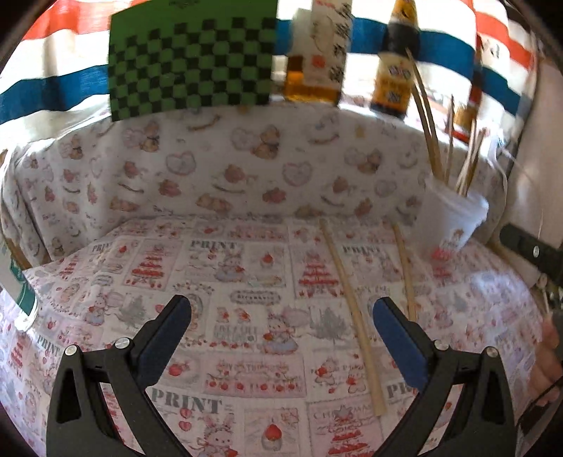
- less depth (the surface at (185, 62) vs the surface at (235, 205)): The surface at (185, 62)
- true distance the surface at (176, 227) to the surface at (255, 252): 109 mm
- viewer distance to the surface at (443, 152): 237 mm
- camera-to-surface at (431, 334) distance: 157 mm
- lens-to-surface at (255, 252) distance: 230 mm
- viewer distance to the surface at (286, 249): 238 mm
- camera depth of the surface at (176, 227): 250 mm
- the surface at (431, 334) to the surface at (185, 62) straight line: 344 mm
